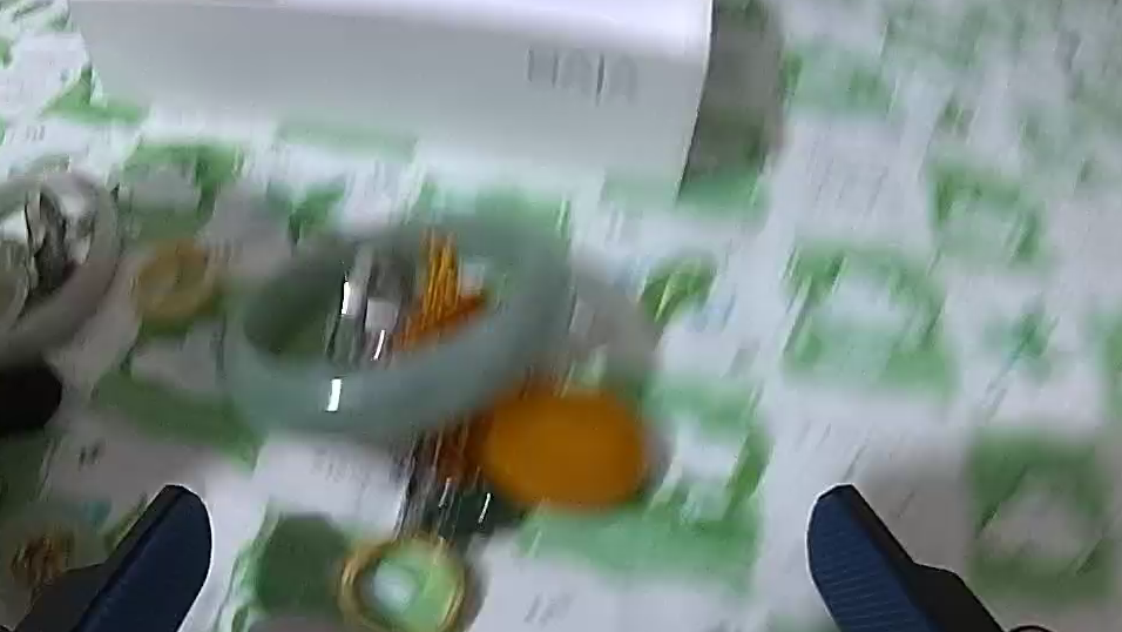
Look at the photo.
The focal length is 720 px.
> Is the orange disc less than 40mm wide from edge to edge?
A) Yes B) No
A
> The orange disc is the target. Which way does the box near (397, 54) have to move in the image to reach it, right or left?
A) right B) left
A
> Considering the location of the orange disc near (567, 448), what displacement along the camera's left/right, up/down and forward/back would the gold-rimmed pendant near (403, 589) need to reach it?
A) right 29mm / down 25mm / forward 6mm B) left 29mm / down 25mm / forward 6mm C) right 29mm / up 25mm / forward 6mm D) left 29mm / up 25mm / forward 6mm
C
> To drag the gold-rimmed pendant across to the box near (397, 54), does it go up or down in the image?
A) up B) down
A
